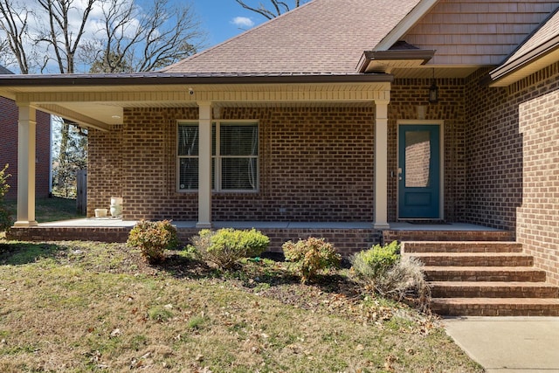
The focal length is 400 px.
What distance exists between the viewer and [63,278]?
18.1 ft

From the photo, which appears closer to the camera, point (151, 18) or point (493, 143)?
point (493, 143)

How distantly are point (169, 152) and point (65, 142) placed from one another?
15.6 m

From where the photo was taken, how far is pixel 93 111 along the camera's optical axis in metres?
9.33

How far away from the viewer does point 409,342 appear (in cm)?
421

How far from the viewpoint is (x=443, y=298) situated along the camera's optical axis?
553 cm

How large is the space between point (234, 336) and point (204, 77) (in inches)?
178

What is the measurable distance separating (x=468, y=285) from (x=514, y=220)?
1.76m

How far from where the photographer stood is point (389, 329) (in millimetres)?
4523

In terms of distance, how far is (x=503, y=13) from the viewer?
24.5 ft

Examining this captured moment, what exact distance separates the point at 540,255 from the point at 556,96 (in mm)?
2298

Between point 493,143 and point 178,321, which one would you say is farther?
point 493,143

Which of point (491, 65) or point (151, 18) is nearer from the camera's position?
point (491, 65)

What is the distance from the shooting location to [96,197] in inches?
438

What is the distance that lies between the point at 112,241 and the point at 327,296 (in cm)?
452

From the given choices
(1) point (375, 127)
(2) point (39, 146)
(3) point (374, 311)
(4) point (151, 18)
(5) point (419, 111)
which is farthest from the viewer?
(4) point (151, 18)

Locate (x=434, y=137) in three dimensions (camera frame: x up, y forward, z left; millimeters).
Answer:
(1065, 8789, -3375)

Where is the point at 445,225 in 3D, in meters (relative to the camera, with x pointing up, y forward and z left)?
(-0.75, 7.75, -3.18)

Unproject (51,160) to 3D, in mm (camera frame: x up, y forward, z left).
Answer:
(1307, 20141, 11350)

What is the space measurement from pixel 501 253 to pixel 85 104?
8.08 m

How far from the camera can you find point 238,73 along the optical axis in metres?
7.20

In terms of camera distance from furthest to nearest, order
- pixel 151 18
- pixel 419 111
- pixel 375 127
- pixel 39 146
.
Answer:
pixel 151 18, pixel 39 146, pixel 419 111, pixel 375 127

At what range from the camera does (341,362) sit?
3762 millimetres
